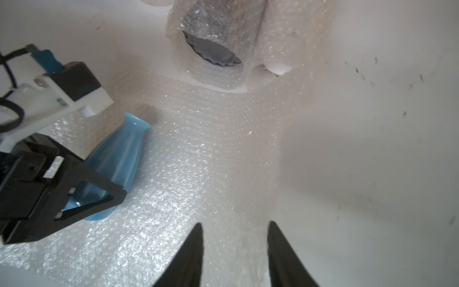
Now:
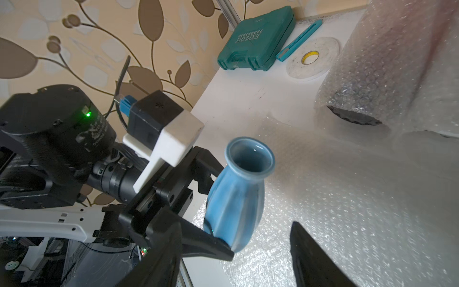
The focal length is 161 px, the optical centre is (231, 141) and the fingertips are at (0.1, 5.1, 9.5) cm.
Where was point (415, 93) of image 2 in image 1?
[259, 29]
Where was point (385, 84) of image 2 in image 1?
[235, 10]
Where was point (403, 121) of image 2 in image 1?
[251, 56]
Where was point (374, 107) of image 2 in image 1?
[227, 36]
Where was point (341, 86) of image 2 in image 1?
[193, 4]
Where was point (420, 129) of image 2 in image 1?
[262, 61]
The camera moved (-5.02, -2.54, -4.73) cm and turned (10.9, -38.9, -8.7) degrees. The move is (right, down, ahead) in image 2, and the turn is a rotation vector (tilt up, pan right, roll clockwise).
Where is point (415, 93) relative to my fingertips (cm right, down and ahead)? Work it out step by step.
Match in image 1: (259, 29)
Lens distortion: small
Without the rotation = (259, 29) rotated by (-10.9, 38.9, 8.7) degrees = (423, 45)
Parallax in y = 45 - 93 = -48 px
Pixels from centre = 45 - 141 = -96 px
Depth = (focal length * move down - pixels from centre * move ahead) / parallax = (161 * (-2.54) - (-96) * (-4.73)) / (-48) = (-408.94 - 454.08) / (-48) = -863.02 / (-48) = 18.0 cm
Right of the camera ≈ 20.7 cm
Down from the camera ≈ -5.0 cm
From the fingertips = (right, down, depth) - fingertips = (20.7, -5.0, 18.0) - (0.1, 5.1, 9.5) = (20.6, -10.1, 8.5) cm
Between the fingers? no
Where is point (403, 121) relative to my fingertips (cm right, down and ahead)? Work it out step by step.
Match in image 1: (251, 56)
Lens distortion: small, but non-square pixels can throw off triangulation
Depth ≈ 18.9 cm
Right of the camera ≈ 20.2 cm
Down from the camera ≈ -2.1 cm
From the fingertips = (right, down, depth) - fingertips = (20.2, -2.1, 18.9) - (0.1, 5.1, 9.5) = (20.1, -7.2, 9.4) cm
Between the fingers? no
